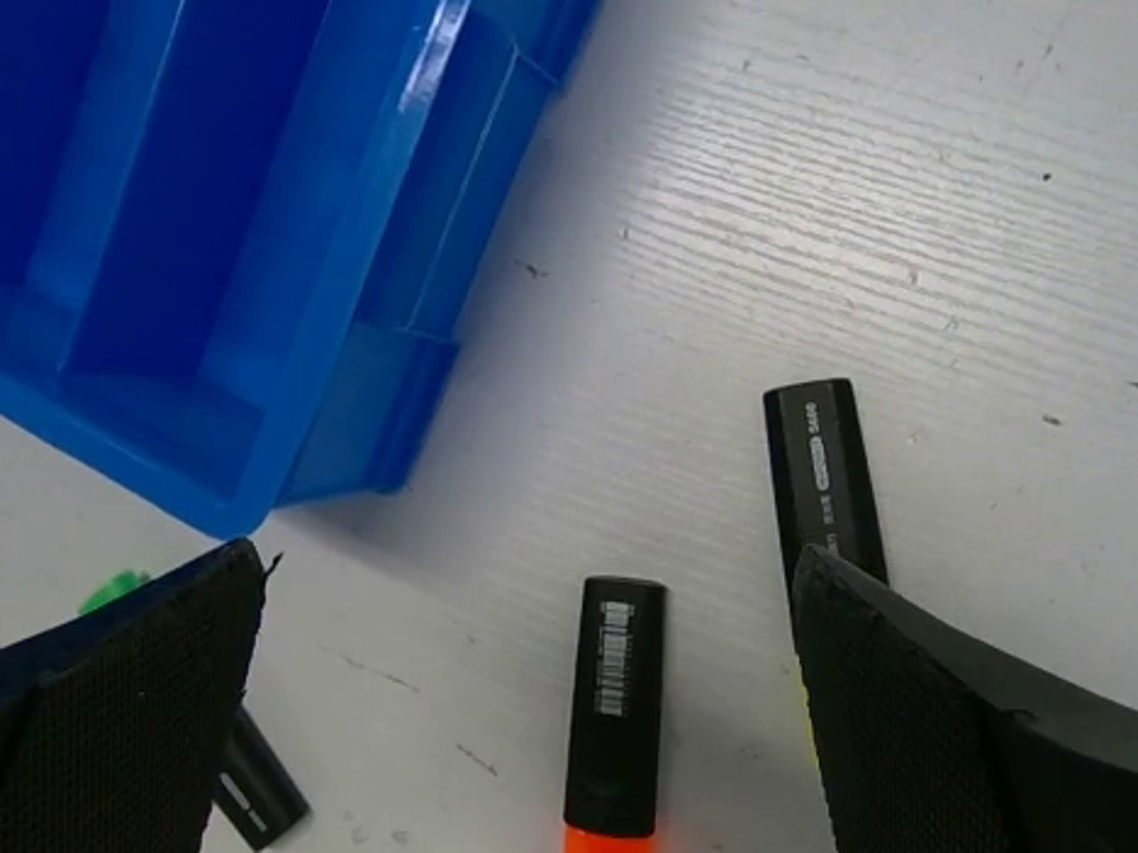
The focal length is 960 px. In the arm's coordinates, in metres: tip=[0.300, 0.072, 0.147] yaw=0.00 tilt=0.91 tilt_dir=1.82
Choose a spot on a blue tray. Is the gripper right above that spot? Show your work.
Blue tray: pixel (157, 140)
Where the gripper would land: (688, 508)
Offset right in the picture ≈ -0.138 m
Offset up in the picture ≈ 0.102 m
Picture right, in the arm's axes = (cos(yaw), sin(yaw)) = (cos(0.00), sin(0.00)) = (1.000, 0.000)
Picture up, in the arm's axes = (-sin(yaw), cos(yaw)) = (0.000, 1.000)
Move = offset right × picture right + offset up × picture up = -0.138 × (1.000, 0.000) + 0.102 × (0.000, 1.000) = (-0.138, 0.102) m
New position = tip + move = (0.300, 0.072) + (-0.138, 0.102) = (0.162, 0.174) m
Length of the move = √((-0.138)² + 0.102²) = 0.172 m
Lined up (within 0.02 m)? 0.172 ≥ 0.02, so no
